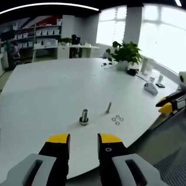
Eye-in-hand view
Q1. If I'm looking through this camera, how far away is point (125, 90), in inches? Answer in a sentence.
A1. In camera coordinates, point (125, 90) has a depth of 24.8 inches.

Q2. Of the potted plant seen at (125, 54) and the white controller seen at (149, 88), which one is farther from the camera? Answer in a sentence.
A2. Of the white controller seen at (149, 88) and the potted plant seen at (125, 54), the one farther from the camera is the potted plant.

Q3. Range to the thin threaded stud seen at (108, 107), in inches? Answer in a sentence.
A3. From where the picture was taken, the thin threaded stud seen at (108, 107) is about 15.9 inches away.

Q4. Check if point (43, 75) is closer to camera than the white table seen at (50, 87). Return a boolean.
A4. False

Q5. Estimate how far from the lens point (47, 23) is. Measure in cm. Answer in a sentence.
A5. Point (47, 23) lies at roughly 360.8 centimeters from the camera.

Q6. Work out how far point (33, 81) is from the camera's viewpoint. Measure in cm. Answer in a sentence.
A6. Point (33, 81) appears at a camera distance of 56.4 centimeters.

